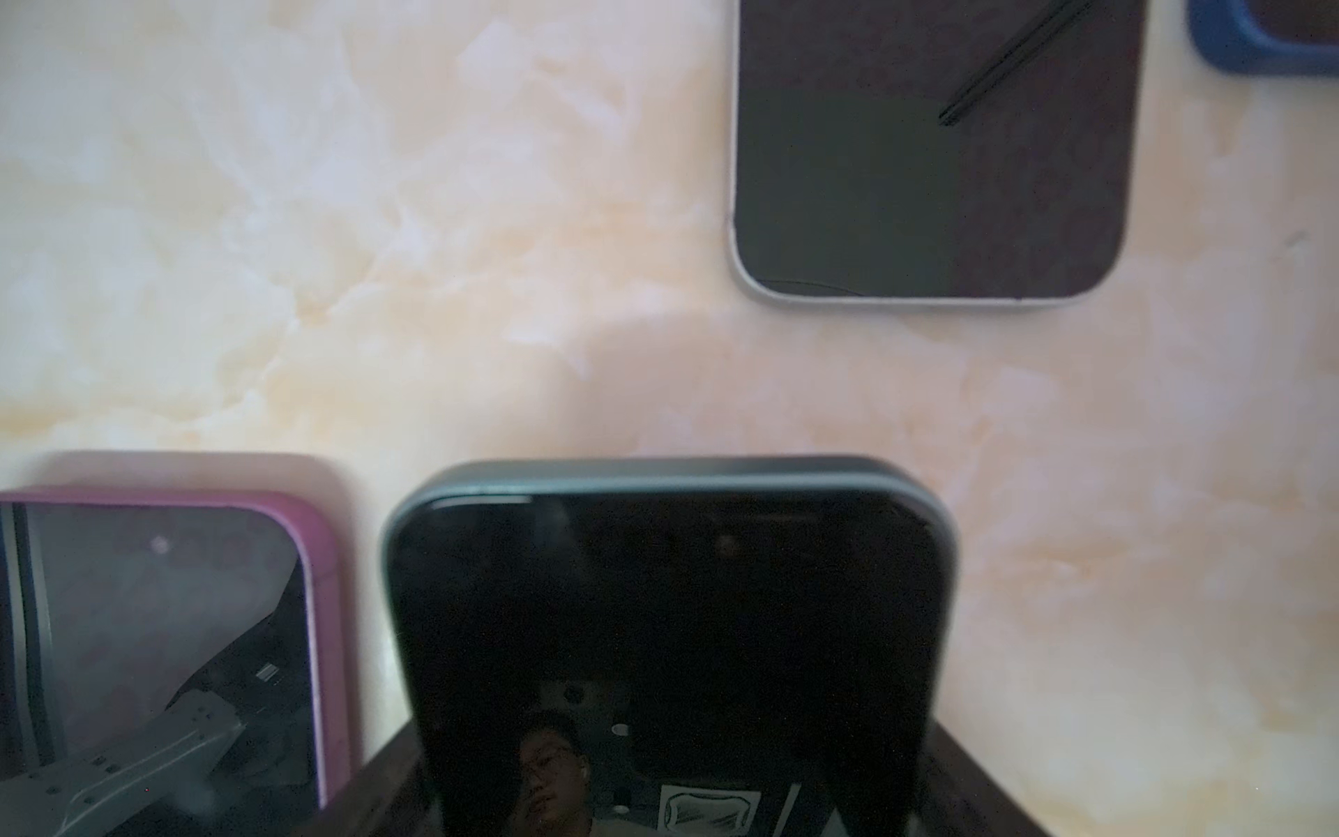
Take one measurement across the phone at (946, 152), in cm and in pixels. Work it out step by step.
Actual size ≈ 6.5 cm
Opposite edges: (731, 152), (1131, 152)
Apparent size = 1131 - 731 = 400 px
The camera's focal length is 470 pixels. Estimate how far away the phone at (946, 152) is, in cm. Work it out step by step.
Distance from the camera = focal length * actual size / apparent size = 470 * 6.5 / 400 = 7.6 cm
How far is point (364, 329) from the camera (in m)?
0.087
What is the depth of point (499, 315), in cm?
8.7
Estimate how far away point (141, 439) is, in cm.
8.9
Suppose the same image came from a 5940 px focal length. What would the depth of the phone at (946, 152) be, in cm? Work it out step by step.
Distance from the camera = focal length * actual size / apparent size = 5940 * 6.5 / 400 = 96.5 cm
